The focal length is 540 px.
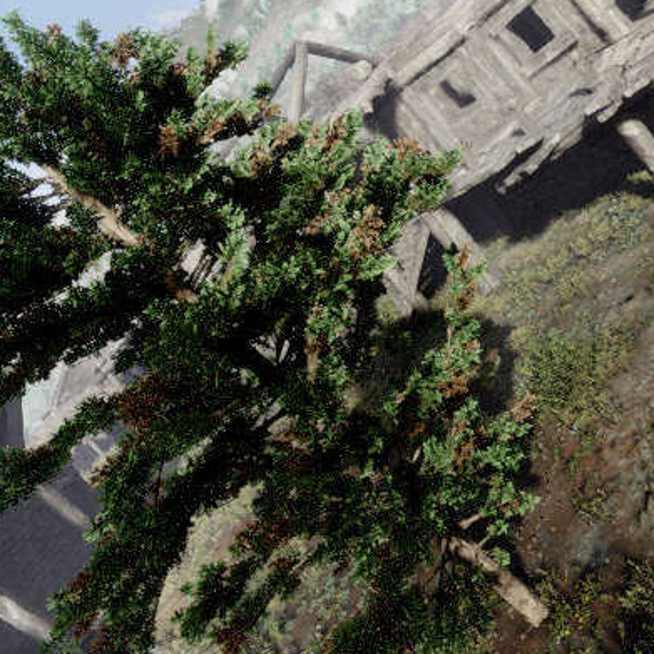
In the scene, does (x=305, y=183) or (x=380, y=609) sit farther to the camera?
(x=380, y=609)

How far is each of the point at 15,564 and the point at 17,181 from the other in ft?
60.5

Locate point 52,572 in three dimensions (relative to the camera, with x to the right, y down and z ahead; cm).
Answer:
(-854, 755, 1983)

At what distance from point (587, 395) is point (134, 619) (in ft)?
19.9

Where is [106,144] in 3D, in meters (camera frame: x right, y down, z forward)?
(-1.49, -1.28, 3.73)

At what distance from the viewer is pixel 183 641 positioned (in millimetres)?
12695

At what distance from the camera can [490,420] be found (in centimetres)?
897

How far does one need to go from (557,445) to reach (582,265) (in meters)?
4.36

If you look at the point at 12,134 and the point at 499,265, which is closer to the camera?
the point at 12,134

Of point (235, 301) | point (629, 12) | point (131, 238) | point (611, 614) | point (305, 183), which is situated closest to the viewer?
point (235, 301)

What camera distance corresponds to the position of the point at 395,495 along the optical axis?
4246 millimetres

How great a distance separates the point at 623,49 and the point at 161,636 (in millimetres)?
15881

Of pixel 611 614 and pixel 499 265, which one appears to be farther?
pixel 499 265

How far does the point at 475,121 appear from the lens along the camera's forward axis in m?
12.6

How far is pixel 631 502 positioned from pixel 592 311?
12.7 feet

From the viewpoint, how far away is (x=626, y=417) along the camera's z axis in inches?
270

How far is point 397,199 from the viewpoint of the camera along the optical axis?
4309 mm

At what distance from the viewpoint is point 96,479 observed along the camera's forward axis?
3499 millimetres

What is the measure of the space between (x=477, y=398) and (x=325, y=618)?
4.25m

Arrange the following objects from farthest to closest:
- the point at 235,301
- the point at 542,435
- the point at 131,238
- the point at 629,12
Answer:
the point at 629,12 → the point at 542,435 → the point at 131,238 → the point at 235,301

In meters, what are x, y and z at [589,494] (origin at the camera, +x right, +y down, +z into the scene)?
(3.24, 2.00, 6.59)

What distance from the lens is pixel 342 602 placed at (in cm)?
922

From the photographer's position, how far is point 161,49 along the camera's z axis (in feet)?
15.0
